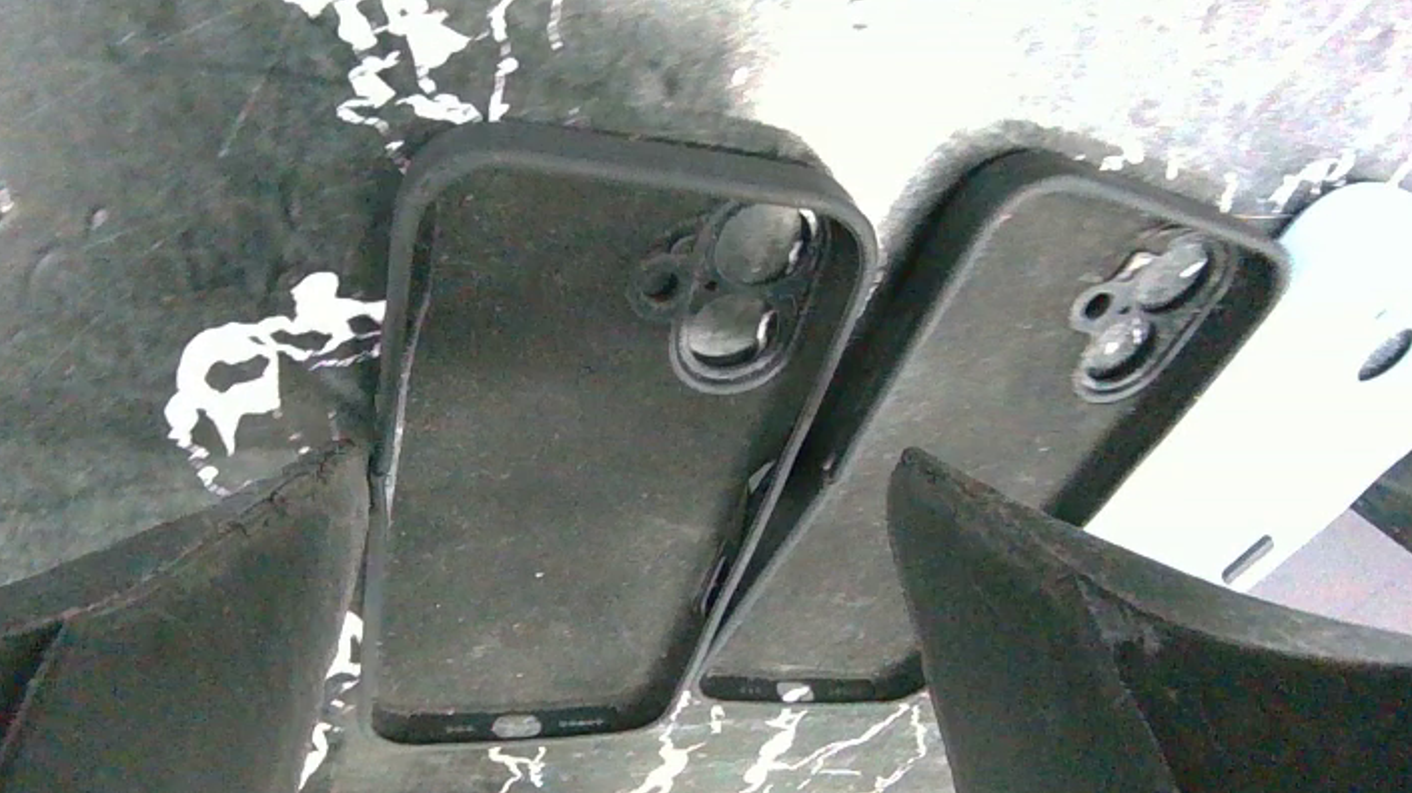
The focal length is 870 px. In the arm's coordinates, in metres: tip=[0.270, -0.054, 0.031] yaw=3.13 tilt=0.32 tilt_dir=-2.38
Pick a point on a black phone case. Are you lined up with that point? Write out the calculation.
Black phone case: pixel (589, 371)
Where the gripper would land: (607, 404)
Offset right in the image: about -0.003 m
Offset up in the image: about 0.008 m
Image right, in the arm's axes = (cos(yaw), sin(yaw)) = (cos(3.13), sin(3.13)) = (-1.000, 0.012)
Image up, in the arm's axes = (-sin(yaw), cos(yaw)) = (-0.012, -1.000)
Move = offset right * image right + offset up * image up = -0.003 * (-1.000, 0.012) + 0.008 * (-0.012, -1.000) = (0.003, -0.008) m
New position = tip + move = (0.270, -0.054) + (0.003, -0.008) = (0.273, -0.062) m
Length of the move = sqrt(0.003^2 + (-0.008)^2) = 0.009 m
Lined up (within 0.02 m)? 0.009 < 0.02, so yes
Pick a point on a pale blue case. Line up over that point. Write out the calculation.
Pale blue case: pixel (1348, 371)
Where the gripper would land: (607, 404)
Offset right in the image: about 0.175 m
Offset up in the image: about -0.018 m, ignoring height (the point only appears above the landing spot because of the viewpoint)
Image right, in the arm's axes = (cos(yaw), sin(yaw)) = (cos(3.13), sin(3.13)) = (-1.000, 0.012)
Image up, in the arm's axes = (-sin(yaw), cos(yaw)) = (-0.012, -1.000)
Move = offset right * image right + offset up * image up = 0.175 * (-1.000, 0.012) + (-0.018) * (-0.012, -1.000) = (-0.175, 0.020) m
New position = tip + move = (0.270, -0.054) + (-0.175, 0.020) = (0.095, -0.034) m
Length of the move = sqrt((-0.175)^2 + 0.020^2) = 0.176 m
Lined up before moving (within 0.02 m)? 0.176 >= 0.02, so no
